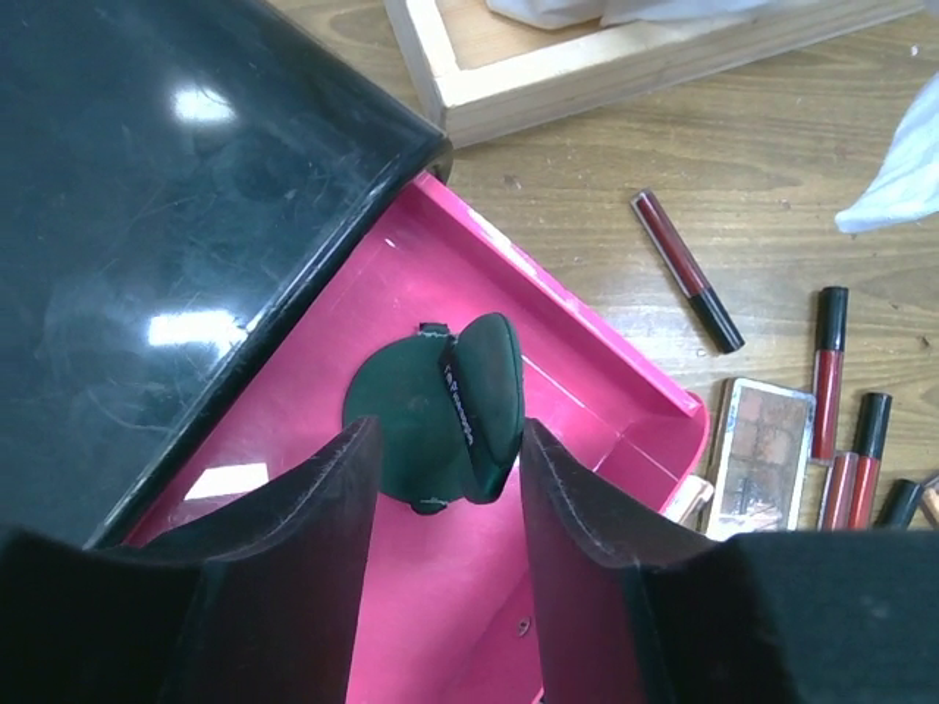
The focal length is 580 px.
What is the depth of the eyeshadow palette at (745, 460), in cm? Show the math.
Actual size ≈ 5.4 cm
Edges: (713, 456), (804, 470)
Size in pixels = √((804 − 713)² + (470 − 456)²) = 92 px
Depth = focal length × actual size ÷ size in pixels = 580 × 5.4 ÷ 92 = 34.0 cm
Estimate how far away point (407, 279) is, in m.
0.181
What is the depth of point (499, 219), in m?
0.323
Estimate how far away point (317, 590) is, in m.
0.086
